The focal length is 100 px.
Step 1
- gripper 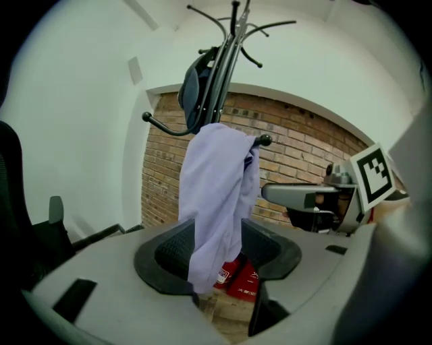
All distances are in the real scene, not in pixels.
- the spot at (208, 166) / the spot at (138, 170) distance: 0.935 metres
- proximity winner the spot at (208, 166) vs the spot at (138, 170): the spot at (208, 166)
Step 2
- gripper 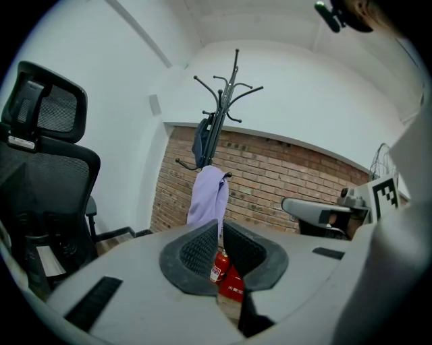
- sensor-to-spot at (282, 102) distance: 0.648 metres
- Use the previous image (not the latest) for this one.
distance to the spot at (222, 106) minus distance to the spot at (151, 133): -0.565 metres
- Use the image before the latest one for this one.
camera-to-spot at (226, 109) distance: 0.607 metres
